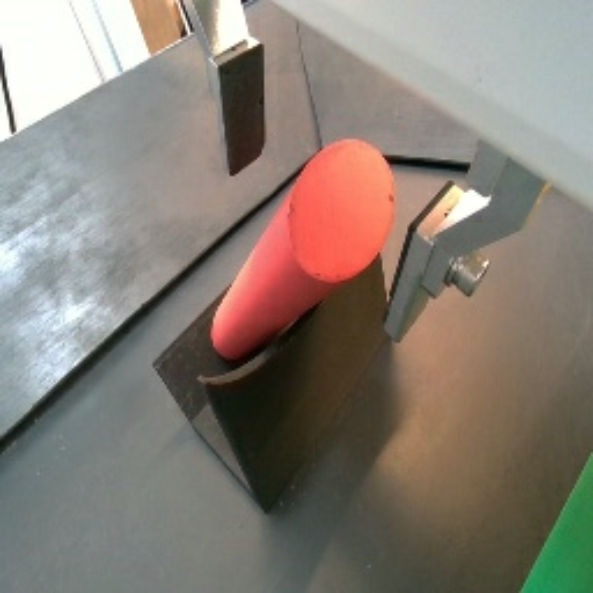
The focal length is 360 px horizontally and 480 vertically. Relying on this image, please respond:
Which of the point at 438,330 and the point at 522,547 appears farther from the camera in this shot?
the point at 438,330

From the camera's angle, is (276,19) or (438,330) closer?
(438,330)

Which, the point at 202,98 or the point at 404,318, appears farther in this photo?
the point at 202,98

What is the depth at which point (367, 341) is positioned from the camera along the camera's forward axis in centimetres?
22.5

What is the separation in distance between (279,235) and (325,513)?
11.2cm

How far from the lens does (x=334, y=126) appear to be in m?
0.464

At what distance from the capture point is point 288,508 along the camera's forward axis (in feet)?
0.622

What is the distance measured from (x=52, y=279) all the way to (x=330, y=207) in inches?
12.64

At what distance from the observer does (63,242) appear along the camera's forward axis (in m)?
0.355

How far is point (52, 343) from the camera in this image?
32.6 centimetres

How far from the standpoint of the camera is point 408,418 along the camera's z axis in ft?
0.655

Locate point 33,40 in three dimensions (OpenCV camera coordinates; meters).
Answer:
(-0.322, -0.244, 0.453)

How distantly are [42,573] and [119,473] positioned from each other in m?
0.055

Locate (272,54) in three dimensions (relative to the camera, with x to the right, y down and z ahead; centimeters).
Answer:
(-2.5, -25.9, 50.8)

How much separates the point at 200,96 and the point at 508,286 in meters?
0.383

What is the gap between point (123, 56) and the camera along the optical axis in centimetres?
49.3

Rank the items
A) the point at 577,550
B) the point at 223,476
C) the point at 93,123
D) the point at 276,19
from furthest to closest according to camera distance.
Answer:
1. the point at 276,19
2. the point at 93,123
3. the point at 223,476
4. the point at 577,550

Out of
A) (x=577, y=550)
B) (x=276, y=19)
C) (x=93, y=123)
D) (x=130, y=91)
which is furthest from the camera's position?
(x=276, y=19)

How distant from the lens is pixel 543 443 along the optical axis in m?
0.169

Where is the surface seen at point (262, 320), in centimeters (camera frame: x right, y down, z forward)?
(-1.3, 0.8, 17.4)

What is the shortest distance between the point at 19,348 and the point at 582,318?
1.384 ft

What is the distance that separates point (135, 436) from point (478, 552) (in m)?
0.220

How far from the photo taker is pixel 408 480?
0.585ft
